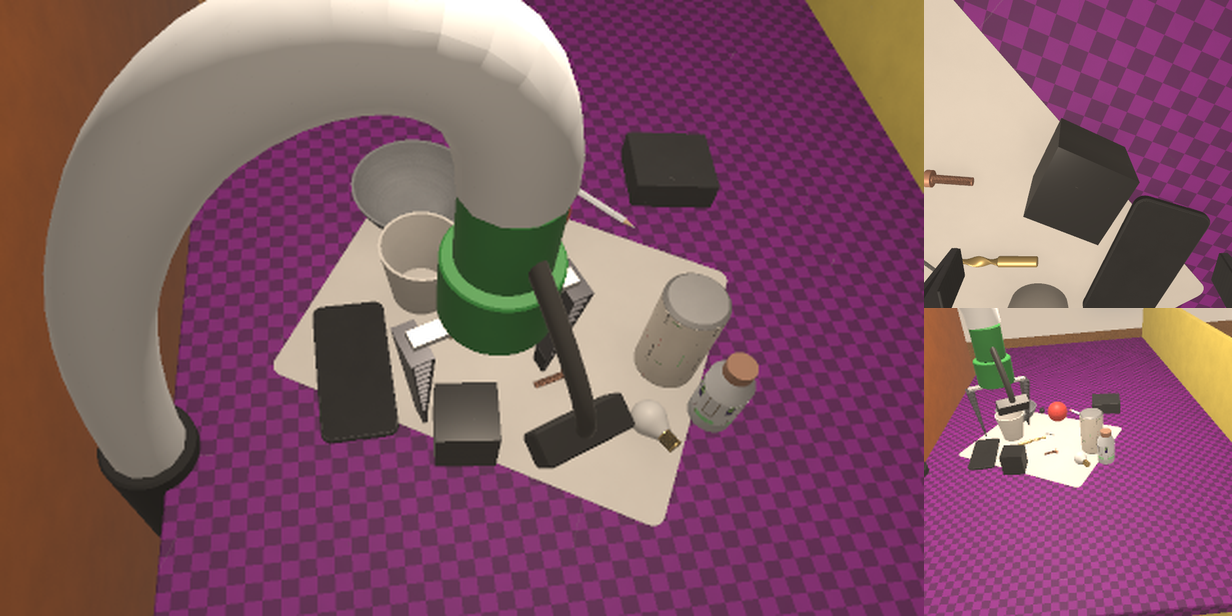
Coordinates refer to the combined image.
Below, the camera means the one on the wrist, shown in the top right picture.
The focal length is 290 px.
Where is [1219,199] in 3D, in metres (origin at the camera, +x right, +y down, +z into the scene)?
(0.132, 0.043, 0.279)

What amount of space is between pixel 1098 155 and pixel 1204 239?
168 millimetres

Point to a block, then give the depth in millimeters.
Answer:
(1080, 183), 198 millimeters

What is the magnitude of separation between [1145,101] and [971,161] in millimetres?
156

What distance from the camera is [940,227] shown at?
0.936 ft

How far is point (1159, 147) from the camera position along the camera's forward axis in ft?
0.836

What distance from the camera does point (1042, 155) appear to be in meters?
0.255

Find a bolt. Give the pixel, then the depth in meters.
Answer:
[934,178], 0.251 meters

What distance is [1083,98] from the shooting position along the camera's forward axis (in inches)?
9.28

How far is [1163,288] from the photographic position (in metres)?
0.313

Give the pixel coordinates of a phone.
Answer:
(1145, 258)

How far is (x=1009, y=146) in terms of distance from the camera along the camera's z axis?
9.88 inches

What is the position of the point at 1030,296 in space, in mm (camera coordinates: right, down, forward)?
(-49, 146, 300)

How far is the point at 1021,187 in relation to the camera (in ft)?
0.880

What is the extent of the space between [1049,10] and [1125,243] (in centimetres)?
21.5

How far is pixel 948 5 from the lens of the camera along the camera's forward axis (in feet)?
0.673

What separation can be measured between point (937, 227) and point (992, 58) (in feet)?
0.567
